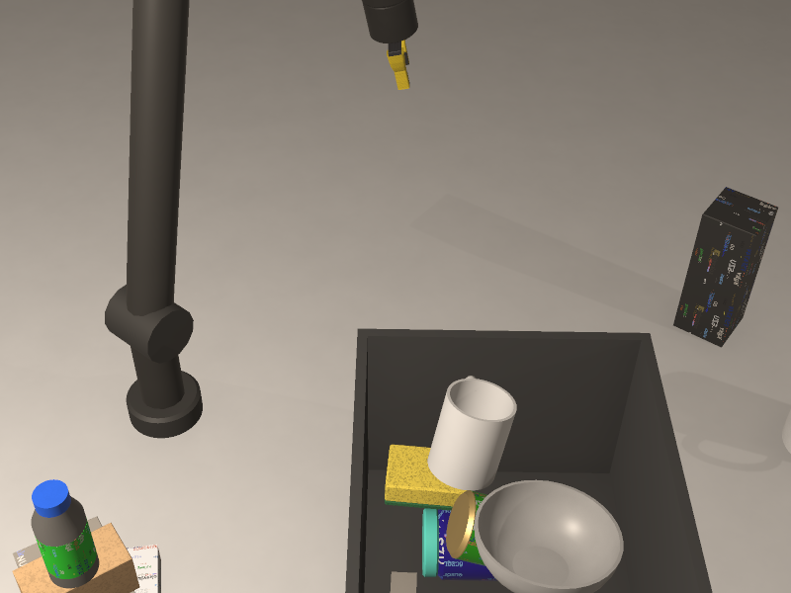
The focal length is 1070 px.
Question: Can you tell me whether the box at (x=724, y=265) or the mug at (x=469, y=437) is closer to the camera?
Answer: the mug

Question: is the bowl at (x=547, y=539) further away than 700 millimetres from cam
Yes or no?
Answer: yes

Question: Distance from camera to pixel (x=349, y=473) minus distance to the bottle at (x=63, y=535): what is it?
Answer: around 325 millimetres

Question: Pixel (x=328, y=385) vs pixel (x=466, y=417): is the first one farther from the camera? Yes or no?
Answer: yes

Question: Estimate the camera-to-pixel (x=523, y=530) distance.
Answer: around 1009 millimetres

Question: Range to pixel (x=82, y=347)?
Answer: around 1381 millimetres

